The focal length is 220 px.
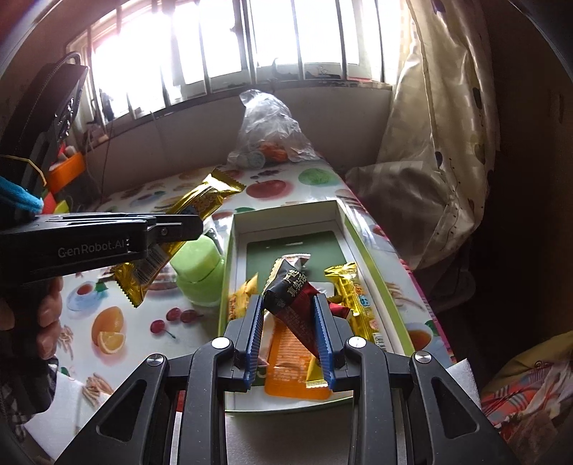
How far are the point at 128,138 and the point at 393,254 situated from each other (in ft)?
2.648

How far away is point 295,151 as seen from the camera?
1.527 feet

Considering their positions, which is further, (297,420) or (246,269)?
(246,269)

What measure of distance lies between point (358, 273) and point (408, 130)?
57.1 centimetres

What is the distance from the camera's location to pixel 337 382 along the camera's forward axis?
0.206ft

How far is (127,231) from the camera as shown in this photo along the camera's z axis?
7.3 centimetres

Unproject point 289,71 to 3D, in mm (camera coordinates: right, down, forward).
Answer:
(13, -543, 537)

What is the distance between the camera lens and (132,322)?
0.698ft

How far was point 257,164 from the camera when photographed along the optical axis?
53.3 cm

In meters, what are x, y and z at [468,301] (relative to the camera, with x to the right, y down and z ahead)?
(0.688, 0.218, 0.593)

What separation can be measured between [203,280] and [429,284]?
1.982 feet

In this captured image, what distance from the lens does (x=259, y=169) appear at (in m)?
0.537

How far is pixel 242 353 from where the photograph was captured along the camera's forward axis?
7.3 cm

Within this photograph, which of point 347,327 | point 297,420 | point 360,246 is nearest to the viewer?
point 347,327

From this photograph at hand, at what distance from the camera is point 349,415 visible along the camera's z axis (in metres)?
0.125

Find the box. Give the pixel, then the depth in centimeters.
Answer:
[357, 253], 24.5 centimeters

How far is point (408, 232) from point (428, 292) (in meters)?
0.197

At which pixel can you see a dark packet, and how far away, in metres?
(289,297), 0.112 metres

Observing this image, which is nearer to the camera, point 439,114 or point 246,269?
point 246,269
